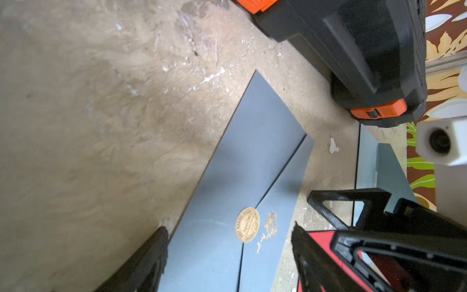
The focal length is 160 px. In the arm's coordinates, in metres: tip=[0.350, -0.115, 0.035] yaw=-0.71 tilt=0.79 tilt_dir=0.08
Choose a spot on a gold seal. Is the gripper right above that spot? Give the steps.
Gold seal: pixel (247, 225)
Where the gripper would land: (212, 222)
Gap right in the picture ≈ 0.033 m
Gap up in the picture ≈ -0.010 m
Picture right, in the arm's axes = (cos(yaw), sin(yaw)) = (cos(-0.71), sin(-0.71)) = (0.758, -0.652)
Picture up, in the arm's axes = (-sin(yaw), cos(yaw)) = (0.652, 0.758)
Move = gap right × picture right + gap up × picture up = 0.033 × (0.758, -0.652) + (-0.010) × (0.652, 0.758) = (0.018, -0.029) m
Target = tip + move = (0.350, -0.115) + (0.018, -0.029) = (0.368, -0.144) m
Length of the move = √(0.018² + (-0.029)²) = 0.034 m
Lined up (within 0.02 m)? 0.034 ≥ 0.02, so no
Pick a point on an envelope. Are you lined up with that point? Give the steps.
Envelope: pixel (256, 166)
Where the gripper would land: (212, 222)
Gap right in the picture ≈ 0.043 m
Gap up in the picture ≈ 0.034 m
Picture right, in the arm's axes = (cos(yaw), sin(yaw)) = (cos(-0.71), sin(-0.71)) = (0.758, -0.652)
Picture up, in the arm's axes = (-sin(yaw), cos(yaw)) = (0.652, 0.758)
Move = gap right × picture right + gap up × picture up = 0.043 × (0.758, -0.652) + 0.034 × (0.652, 0.758) = (0.055, -0.002) m
Target = tip + move = (0.350, -0.115) + (0.055, -0.002) = (0.405, -0.117) m
Length of the move = √(0.055² + (-0.002)²) = 0.055 m
Lined up (within 0.02 m)? 0.055 ≥ 0.02, so no
